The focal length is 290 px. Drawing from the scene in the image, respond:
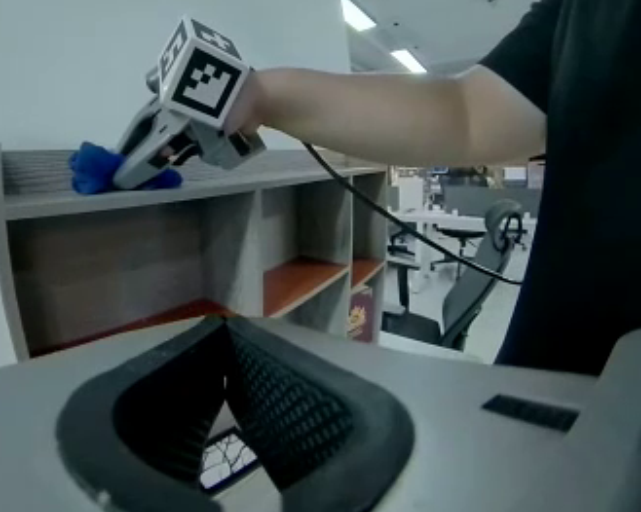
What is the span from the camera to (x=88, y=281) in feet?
1.06

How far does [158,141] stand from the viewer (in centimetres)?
23.7

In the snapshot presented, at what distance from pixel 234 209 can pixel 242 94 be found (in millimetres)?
200

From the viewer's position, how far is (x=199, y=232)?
0.47 m

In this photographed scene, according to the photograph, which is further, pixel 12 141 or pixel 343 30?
pixel 343 30

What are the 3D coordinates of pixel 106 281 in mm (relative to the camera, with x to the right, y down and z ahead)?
(-290, 52, 346)

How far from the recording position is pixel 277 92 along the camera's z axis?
0.27m

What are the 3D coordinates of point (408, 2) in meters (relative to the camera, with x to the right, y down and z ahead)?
(1.126, -2.495, 2.437)

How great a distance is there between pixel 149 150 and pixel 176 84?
83 millimetres

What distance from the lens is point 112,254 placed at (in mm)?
345

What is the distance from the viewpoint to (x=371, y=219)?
919 millimetres

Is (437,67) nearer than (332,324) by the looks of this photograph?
No

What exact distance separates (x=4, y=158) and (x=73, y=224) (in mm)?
122

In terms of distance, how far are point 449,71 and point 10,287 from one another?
5.91 meters

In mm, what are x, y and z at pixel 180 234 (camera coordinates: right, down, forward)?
(-223, -27, 441)

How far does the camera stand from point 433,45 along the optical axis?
3.64m

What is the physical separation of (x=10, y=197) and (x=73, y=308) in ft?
0.61

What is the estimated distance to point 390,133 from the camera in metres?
0.30

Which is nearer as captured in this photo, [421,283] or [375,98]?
[375,98]

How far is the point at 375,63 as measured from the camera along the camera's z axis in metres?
4.12

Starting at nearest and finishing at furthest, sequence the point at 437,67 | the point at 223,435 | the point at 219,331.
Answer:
1. the point at 219,331
2. the point at 223,435
3. the point at 437,67

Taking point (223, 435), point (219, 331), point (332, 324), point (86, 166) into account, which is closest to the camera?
point (219, 331)

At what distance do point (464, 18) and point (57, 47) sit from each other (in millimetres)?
4169
